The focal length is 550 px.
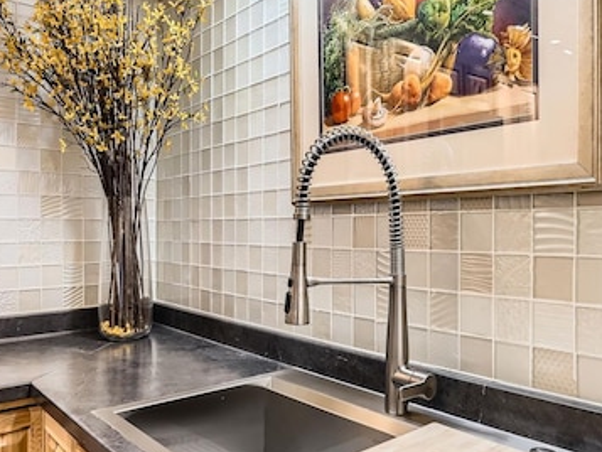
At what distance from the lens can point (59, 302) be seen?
1757mm

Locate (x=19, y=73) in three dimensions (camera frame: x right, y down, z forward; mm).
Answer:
(-784, -422, 1545)

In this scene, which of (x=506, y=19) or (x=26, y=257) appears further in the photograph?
(x=26, y=257)

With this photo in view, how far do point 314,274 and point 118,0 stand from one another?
0.87m

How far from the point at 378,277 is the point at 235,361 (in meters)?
0.47

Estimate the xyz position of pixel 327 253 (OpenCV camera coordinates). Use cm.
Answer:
(6, 7, 127)

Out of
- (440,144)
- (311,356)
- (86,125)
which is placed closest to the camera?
(440,144)

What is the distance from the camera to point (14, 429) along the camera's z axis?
117 centimetres

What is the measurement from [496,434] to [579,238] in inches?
13.2

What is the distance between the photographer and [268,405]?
46.5 inches

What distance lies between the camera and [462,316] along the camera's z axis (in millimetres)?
979

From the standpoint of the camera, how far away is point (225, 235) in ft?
5.27

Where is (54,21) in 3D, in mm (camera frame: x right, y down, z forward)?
(-631, -523, 1429)

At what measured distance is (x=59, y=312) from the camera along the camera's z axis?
5.70 feet

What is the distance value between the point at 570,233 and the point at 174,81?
128 centimetres

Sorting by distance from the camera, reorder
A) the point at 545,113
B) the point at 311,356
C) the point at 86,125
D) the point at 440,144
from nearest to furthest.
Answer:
the point at 545,113, the point at 440,144, the point at 311,356, the point at 86,125

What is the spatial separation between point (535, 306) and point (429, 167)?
1.02 ft

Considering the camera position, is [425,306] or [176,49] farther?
[176,49]

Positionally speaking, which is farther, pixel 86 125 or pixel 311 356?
pixel 86 125

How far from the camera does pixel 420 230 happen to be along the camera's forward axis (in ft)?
3.46

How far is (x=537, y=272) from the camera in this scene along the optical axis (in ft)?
2.88

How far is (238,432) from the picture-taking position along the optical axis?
46.4 inches

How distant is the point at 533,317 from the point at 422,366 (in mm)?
238
